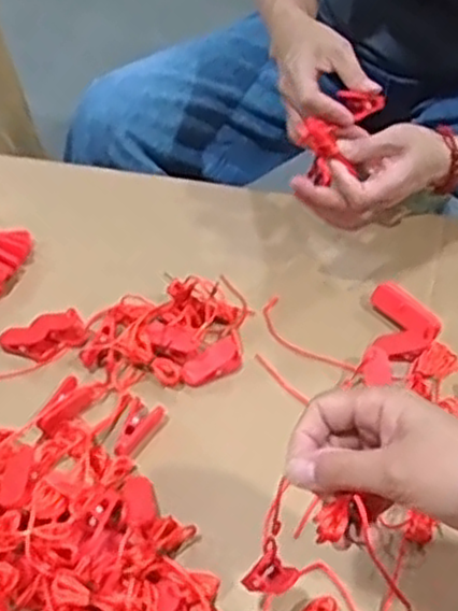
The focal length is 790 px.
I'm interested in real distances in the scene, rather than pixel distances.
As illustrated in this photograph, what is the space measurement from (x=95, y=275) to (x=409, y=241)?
28.9 cm

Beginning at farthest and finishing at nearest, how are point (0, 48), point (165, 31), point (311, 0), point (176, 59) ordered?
point (165, 31) > point (0, 48) > point (176, 59) > point (311, 0)

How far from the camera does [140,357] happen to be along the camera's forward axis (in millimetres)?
638

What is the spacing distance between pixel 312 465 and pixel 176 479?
220 mm

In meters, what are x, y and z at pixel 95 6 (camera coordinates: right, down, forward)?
(-0.274, -0.616, 1.666)

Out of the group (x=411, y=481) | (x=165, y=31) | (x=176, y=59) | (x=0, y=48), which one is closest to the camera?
(x=411, y=481)

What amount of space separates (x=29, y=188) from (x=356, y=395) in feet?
1.644

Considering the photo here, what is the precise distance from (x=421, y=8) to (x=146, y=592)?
2.140ft

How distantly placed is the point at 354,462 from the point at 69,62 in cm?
145.7

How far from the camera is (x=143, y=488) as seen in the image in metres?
0.570

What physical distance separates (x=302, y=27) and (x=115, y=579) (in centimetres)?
46.4

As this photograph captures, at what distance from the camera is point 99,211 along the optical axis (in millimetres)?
772

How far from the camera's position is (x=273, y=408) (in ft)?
2.005

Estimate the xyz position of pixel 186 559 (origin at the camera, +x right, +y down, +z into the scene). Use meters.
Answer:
(-0.030, 0.179, 0.553)

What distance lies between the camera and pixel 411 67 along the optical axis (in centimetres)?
88.6

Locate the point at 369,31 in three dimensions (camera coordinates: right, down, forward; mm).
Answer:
(157, -306, 879)

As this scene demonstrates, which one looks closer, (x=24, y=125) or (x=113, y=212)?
(x=113, y=212)

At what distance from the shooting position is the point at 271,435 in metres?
0.598

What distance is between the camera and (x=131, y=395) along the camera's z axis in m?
0.628

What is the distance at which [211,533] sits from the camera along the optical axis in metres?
0.562

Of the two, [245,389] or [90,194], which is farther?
[90,194]

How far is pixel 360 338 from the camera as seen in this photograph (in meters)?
0.651
